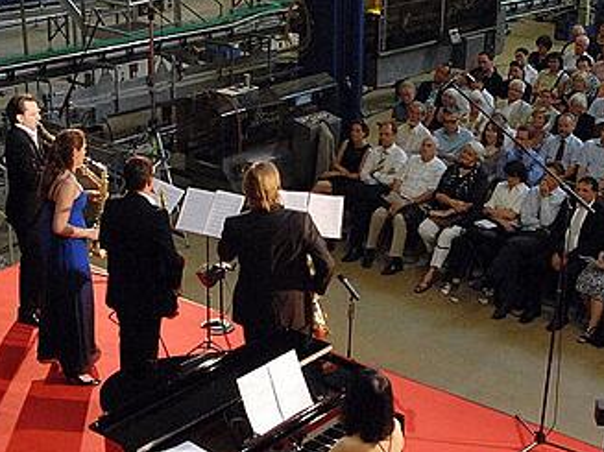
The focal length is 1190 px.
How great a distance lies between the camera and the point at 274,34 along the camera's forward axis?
13447 mm

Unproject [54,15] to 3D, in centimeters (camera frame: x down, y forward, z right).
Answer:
(-243, 1401, -286)

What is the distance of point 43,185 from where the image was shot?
6.66 m

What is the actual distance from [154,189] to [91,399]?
1267 mm

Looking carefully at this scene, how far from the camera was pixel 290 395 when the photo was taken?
4.91m

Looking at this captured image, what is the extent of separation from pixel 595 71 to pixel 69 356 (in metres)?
7.53

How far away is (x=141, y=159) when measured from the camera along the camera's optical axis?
6.09 meters

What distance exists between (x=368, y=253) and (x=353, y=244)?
22 cm

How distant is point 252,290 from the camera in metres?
6.19

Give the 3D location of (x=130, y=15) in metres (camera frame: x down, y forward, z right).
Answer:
(-2.21, 12.71, -1.81)

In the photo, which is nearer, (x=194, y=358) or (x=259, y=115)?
(x=194, y=358)

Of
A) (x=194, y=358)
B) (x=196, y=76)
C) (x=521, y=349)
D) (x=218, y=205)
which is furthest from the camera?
(x=196, y=76)

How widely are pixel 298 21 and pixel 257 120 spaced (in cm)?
136

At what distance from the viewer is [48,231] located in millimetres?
6728

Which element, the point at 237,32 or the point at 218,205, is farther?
the point at 237,32

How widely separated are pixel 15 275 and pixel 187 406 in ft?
12.6

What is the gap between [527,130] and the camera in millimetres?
10507

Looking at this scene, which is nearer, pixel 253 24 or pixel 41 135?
pixel 41 135

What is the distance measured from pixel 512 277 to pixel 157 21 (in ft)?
24.4

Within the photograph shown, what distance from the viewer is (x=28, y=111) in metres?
7.18

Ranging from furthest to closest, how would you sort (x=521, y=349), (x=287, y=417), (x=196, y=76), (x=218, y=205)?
(x=196, y=76), (x=521, y=349), (x=218, y=205), (x=287, y=417)

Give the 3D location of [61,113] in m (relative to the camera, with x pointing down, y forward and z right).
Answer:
(-1.05, 11.28, -2.25)

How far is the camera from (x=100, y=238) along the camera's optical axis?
6209 millimetres
